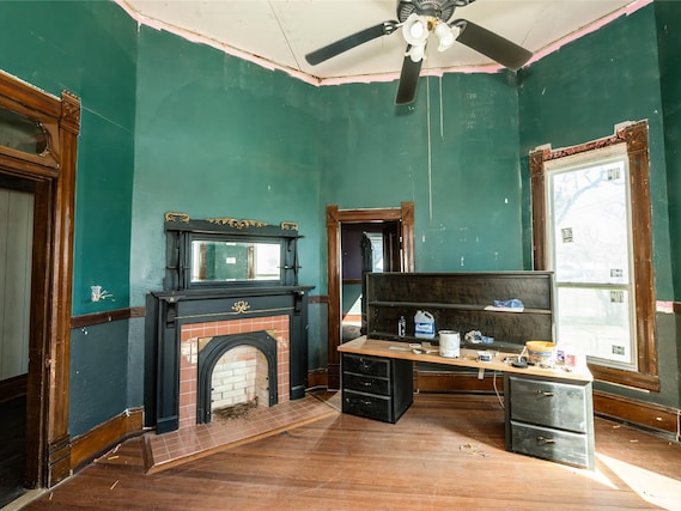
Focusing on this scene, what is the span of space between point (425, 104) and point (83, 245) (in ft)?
11.7

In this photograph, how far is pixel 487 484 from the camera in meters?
2.09

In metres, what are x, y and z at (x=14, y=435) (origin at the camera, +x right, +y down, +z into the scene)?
(-2.77, 1.53, 2.85)

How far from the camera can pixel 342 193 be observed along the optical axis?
3.86m

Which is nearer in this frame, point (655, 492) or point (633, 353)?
point (655, 492)

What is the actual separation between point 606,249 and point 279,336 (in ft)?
10.9

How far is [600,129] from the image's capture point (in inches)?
116

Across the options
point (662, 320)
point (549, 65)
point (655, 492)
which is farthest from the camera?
point (549, 65)

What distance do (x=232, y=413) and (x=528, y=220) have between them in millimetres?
3658

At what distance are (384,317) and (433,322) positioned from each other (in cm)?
55

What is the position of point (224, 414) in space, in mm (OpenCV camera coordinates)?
(-1130, 1555, 3198)

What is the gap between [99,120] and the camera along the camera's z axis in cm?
258

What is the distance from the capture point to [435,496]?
200 cm

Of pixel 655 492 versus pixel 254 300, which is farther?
pixel 254 300

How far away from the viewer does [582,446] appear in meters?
2.21

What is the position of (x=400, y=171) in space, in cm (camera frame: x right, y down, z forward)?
(70, -98, 375)

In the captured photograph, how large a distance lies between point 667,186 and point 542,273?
3.94 ft

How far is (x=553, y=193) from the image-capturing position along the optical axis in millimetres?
3300

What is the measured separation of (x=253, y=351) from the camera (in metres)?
3.44

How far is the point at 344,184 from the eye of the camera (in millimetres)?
3862

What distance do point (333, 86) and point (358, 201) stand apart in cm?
145

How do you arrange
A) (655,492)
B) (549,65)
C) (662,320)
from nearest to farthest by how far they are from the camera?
(655,492) < (662,320) < (549,65)

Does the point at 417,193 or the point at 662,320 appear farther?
the point at 417,193
